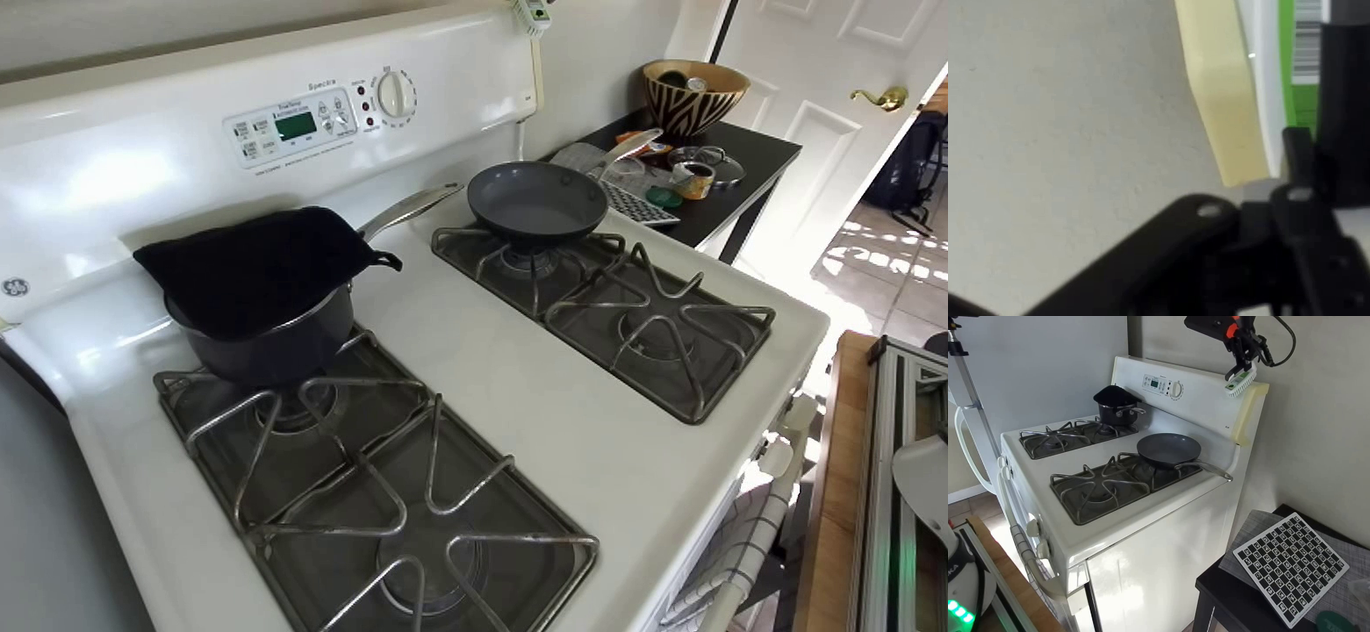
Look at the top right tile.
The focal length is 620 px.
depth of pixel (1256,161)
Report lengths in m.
0.245 m.
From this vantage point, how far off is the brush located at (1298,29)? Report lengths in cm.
That's 16.3 cm.
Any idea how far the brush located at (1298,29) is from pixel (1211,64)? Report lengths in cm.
Estimated: 4.8 cm.
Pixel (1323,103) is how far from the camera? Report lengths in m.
Looks like 0.142 m.
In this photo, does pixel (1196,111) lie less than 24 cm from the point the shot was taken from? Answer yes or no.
No.
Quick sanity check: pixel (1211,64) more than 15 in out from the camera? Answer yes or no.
No.
